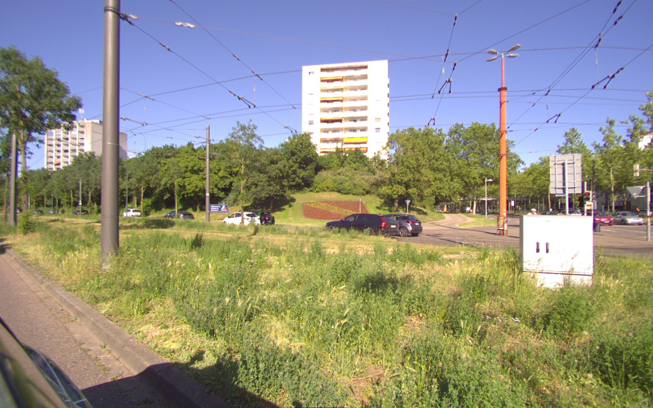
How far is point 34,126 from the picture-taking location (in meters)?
15.3

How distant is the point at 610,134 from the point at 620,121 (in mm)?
8254

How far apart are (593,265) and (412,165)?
38.7m

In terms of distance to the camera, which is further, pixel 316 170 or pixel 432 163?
pixel 432 163

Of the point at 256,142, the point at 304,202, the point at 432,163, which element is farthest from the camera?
the point at 432,163

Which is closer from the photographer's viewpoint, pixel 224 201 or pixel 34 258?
pixel 34 258

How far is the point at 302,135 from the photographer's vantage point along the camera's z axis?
2084 inches

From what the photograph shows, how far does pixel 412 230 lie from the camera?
69.0ft

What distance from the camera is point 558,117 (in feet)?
47.1

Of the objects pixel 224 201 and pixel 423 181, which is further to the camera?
pixel 224 201

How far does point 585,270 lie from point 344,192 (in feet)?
154

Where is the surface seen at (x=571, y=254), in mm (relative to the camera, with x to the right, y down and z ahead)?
(4698, 948, 6365)

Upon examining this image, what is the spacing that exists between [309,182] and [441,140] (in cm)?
3536

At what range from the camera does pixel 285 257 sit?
10.2 metres

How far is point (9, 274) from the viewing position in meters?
7.99

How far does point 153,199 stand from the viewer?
239ft

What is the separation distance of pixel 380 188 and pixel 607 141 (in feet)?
98.6

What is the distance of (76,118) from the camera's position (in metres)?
16.0

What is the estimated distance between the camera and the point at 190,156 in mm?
54543

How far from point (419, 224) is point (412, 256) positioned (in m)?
12.3

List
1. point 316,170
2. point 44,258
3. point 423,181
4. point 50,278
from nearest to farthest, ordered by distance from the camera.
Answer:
point 50,278
point 44,258
point 423,181
point 316,170

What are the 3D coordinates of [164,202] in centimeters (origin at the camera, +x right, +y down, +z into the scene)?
(-2965, -7, 6398)

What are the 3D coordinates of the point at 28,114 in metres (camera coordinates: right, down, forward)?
(-14.31, -4.20, 16.56)
